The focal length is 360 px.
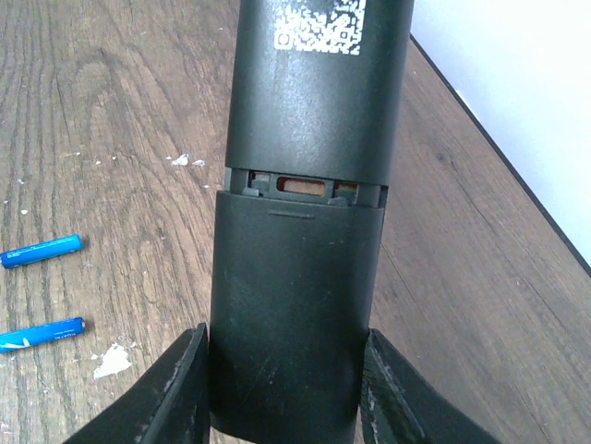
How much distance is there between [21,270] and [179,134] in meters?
0.16

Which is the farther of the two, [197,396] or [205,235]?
[205,235]

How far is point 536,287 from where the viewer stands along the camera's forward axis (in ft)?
1.13

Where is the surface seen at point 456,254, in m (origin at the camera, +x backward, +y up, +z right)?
(-0.337, -0.031, 0.153)

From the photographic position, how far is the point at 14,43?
318 millimetres

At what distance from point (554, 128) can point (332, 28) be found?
0.46 metres

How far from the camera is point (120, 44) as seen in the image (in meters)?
0.35

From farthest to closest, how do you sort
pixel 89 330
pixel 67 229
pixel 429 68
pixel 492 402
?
pixel 429 68 > pixel 492 402 > pixel 67 229 > pixel 89 330

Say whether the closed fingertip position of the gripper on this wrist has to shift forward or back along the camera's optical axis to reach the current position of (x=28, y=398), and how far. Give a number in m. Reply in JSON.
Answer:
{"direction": "forward", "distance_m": 0.099}

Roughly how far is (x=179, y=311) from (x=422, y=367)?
0.595 ft

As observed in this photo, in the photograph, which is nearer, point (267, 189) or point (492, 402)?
point (267, 189)

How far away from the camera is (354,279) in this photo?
0.270ft

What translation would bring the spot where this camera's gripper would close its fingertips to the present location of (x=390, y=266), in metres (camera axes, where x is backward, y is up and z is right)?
(-0.213, -0.004, 0.081)

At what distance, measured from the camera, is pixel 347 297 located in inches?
3.23

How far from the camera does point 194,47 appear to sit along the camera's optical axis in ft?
1.26

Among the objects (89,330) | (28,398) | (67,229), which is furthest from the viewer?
(67,229)

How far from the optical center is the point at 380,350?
3.07 inches

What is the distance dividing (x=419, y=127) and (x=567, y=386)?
29.0 cm

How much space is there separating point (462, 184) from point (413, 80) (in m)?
0.17

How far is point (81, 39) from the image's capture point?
0.34 meters

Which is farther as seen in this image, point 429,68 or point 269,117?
point 429,68

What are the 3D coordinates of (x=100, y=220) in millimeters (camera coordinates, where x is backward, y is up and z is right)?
(-257, 1, -139)

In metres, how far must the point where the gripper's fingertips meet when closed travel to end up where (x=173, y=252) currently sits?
0.19

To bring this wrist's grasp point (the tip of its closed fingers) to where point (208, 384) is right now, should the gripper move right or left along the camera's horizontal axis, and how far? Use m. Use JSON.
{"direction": "left", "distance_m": 0.023}

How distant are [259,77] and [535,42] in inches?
19.10

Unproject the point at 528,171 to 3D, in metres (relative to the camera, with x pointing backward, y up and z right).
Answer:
(-0.453, 0.064, 0.298)

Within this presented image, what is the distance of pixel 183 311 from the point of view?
240 millimetres
